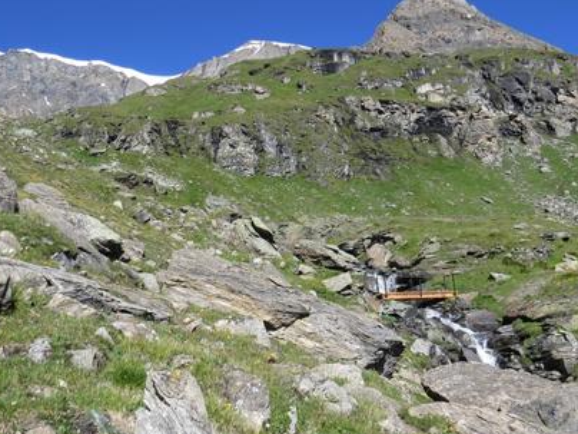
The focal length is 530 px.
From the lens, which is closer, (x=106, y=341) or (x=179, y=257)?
(x=106, y=341)

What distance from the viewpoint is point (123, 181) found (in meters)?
50.5

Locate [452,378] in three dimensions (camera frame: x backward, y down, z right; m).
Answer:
(-23.57, 6.98, 7.10)

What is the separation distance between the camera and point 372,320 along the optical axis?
2956cm

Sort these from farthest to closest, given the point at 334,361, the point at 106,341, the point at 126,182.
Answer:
1. the point at 126,182
2. the point at 334,361
3. the point at 106,341

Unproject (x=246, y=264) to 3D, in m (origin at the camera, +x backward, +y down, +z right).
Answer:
(-28.94, 2.54, -2.30)

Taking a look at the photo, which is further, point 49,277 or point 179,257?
point 179,257

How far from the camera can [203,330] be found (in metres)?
17.2

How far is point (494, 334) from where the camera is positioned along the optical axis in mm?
41125

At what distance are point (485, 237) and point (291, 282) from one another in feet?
129

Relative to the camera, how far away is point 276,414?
11600 millimetres

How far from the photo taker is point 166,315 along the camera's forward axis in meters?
16.8

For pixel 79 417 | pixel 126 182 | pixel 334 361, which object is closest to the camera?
pixel 79 417

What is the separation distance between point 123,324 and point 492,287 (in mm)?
42842

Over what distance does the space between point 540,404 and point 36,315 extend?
19424 millimetres

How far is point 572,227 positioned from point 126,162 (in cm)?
6421

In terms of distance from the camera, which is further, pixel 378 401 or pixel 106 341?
pixel 378 401

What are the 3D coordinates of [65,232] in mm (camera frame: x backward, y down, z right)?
(-19381, 565, -8233)

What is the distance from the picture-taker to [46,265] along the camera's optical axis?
619 inches

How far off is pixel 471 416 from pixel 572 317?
24824 mm

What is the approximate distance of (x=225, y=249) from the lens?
107 ft

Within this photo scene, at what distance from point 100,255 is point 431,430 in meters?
12.9

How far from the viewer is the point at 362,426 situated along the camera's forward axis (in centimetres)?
1300
